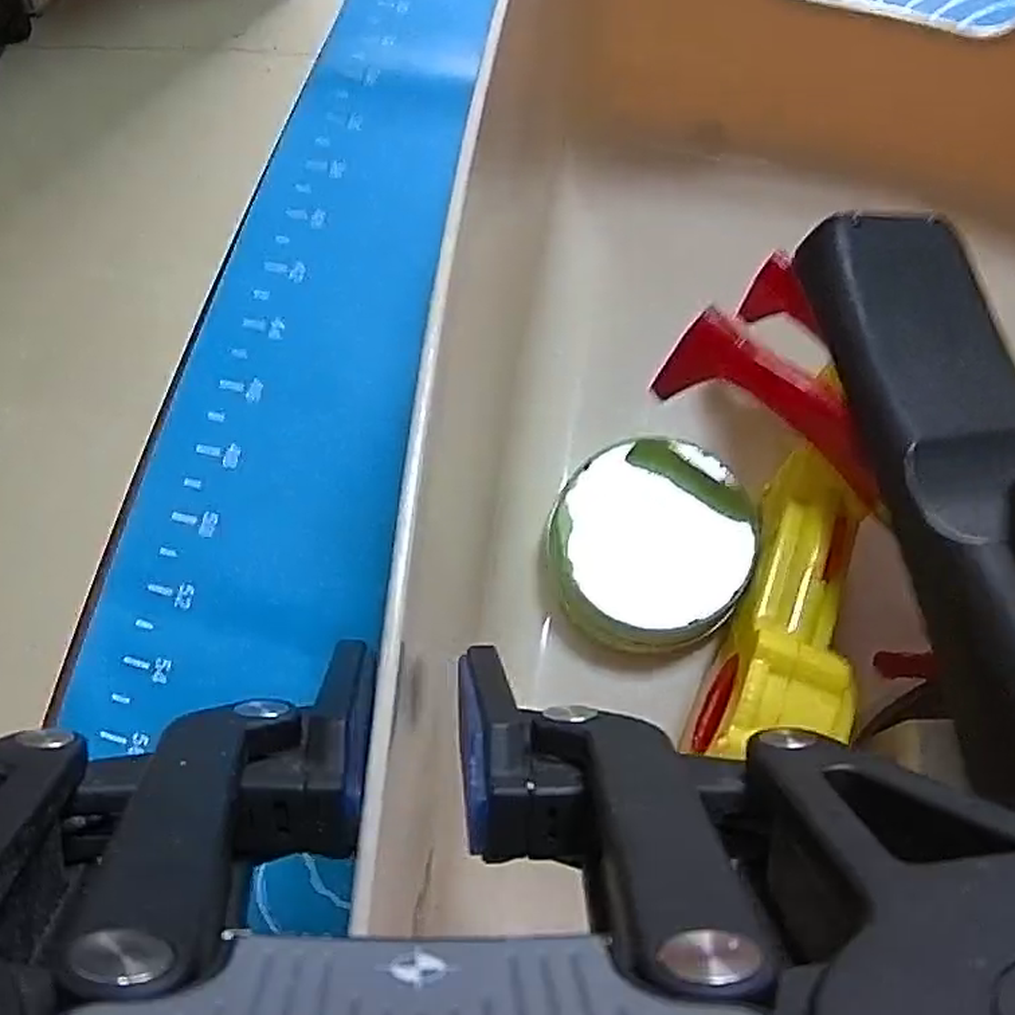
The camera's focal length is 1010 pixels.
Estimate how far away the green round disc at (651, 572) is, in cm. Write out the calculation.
True size ~ 4.9 cm
Edges: (651, 438), (651, 651)
Apparent size = 651 - 438 = 213 px
Depth = focal length * true size / apparent size = 1010 * 4.9 / 213 = 23.2 cm
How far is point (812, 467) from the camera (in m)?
0.207
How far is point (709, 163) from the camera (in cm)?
29.1
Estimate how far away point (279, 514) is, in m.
0.249
